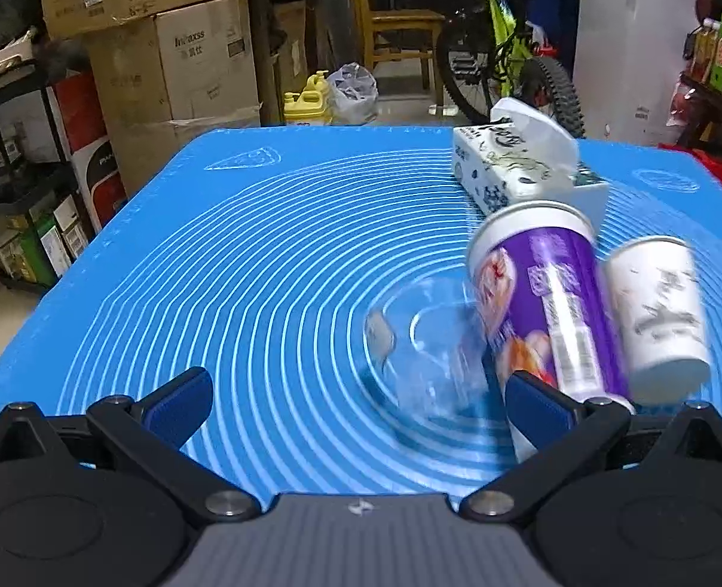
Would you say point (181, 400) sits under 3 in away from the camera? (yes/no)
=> No
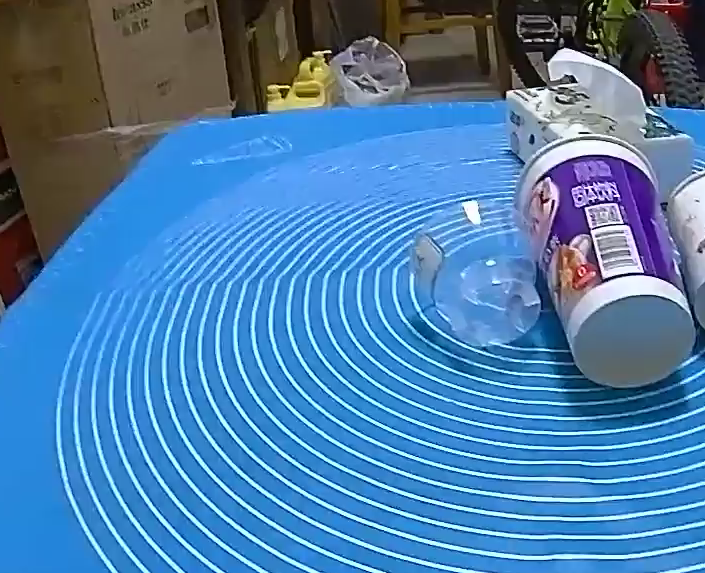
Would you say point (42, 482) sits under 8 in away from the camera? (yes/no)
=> No
